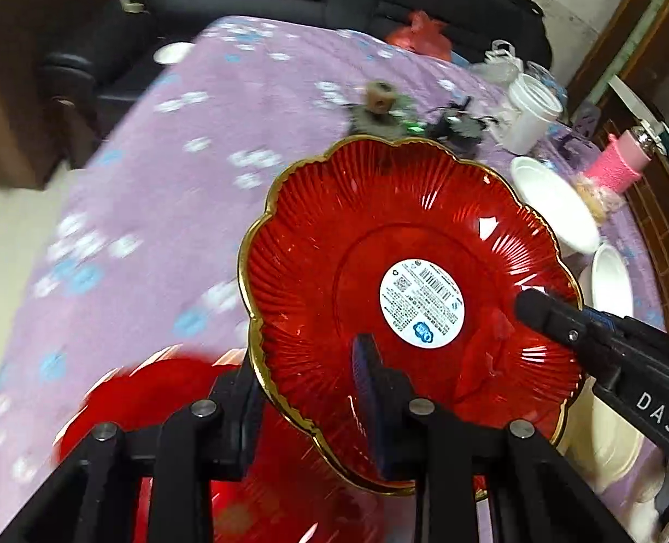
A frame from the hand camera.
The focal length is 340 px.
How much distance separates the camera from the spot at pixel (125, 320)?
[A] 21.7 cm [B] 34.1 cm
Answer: [A] 21.7 cm
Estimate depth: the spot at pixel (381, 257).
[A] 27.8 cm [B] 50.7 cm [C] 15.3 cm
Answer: [C] 15.3 cm
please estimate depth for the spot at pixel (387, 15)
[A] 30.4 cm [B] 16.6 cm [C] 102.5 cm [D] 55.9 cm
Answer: [C] 102.5 cm
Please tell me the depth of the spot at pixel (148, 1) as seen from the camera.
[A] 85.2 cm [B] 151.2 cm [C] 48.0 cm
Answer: [A] 85.2 cm
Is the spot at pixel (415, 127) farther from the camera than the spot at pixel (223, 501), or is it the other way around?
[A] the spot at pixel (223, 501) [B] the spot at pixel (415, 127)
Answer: [B] the spot at pixel (415, 127)
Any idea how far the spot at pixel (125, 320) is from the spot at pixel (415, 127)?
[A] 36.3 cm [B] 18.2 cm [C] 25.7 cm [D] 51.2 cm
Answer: [A] 36.3 cm
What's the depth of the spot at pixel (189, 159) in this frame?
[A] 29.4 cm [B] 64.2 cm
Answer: [A] 29.4 cm
